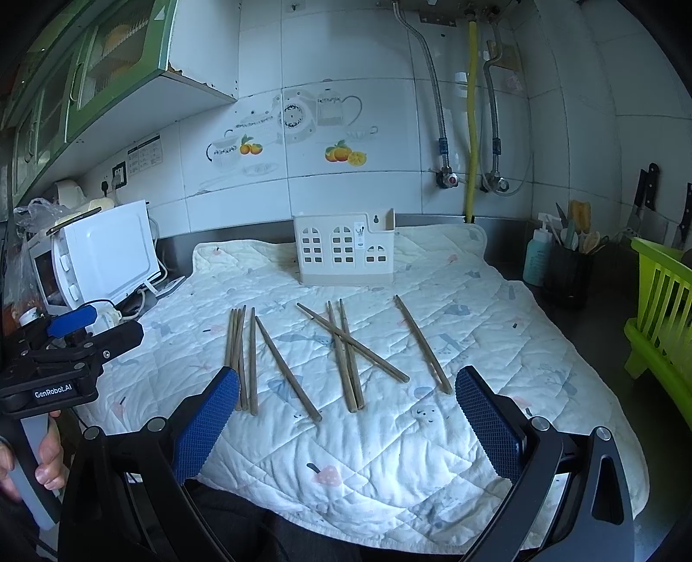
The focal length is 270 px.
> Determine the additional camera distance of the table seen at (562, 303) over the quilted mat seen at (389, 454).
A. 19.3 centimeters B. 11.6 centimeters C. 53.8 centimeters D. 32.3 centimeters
A.
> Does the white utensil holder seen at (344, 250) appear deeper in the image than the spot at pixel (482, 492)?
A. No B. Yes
B.
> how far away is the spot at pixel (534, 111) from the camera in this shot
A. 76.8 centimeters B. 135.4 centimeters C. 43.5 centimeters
C.
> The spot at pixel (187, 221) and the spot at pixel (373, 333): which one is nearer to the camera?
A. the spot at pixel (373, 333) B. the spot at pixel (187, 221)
A.
